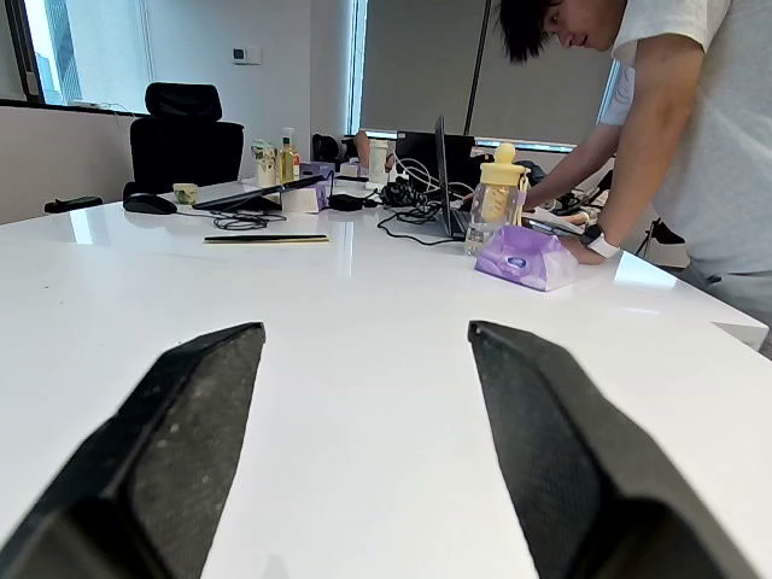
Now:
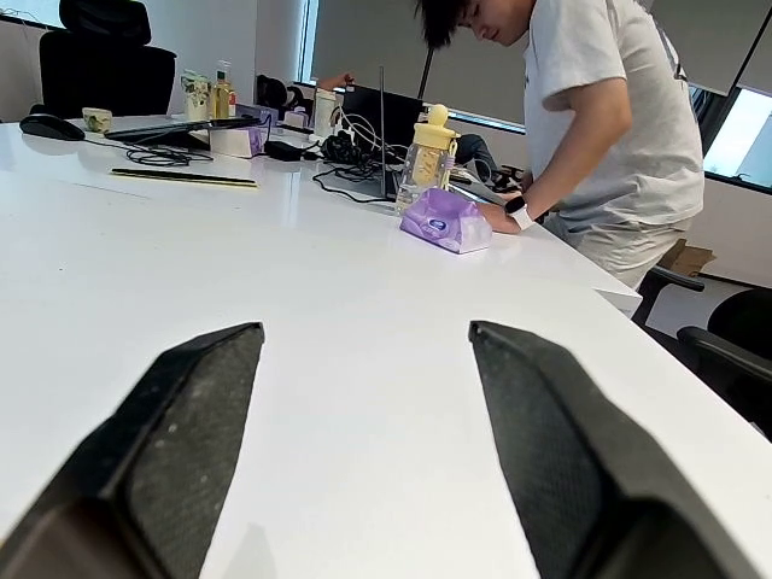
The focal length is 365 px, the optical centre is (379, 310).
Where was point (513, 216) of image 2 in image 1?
[592, 245]
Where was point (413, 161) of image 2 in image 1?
[481, 200]
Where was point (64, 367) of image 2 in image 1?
hidden
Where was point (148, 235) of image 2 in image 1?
[245, 301]
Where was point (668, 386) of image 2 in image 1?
out of view
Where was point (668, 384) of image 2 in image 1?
out of view
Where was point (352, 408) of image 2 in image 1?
[480, 488]
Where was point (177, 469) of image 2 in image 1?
on the gripper
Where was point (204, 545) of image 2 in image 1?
on the gripper
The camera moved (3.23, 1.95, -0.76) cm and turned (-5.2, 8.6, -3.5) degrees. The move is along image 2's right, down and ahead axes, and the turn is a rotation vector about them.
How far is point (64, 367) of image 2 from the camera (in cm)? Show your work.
Match in image 1: hidden, so can't triangulate
Estimated depth ≈ 19.2 cm
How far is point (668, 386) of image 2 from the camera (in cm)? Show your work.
Match in image 1: out of view, so can't triangulate
Estimated depth ≈ 29.8 cm
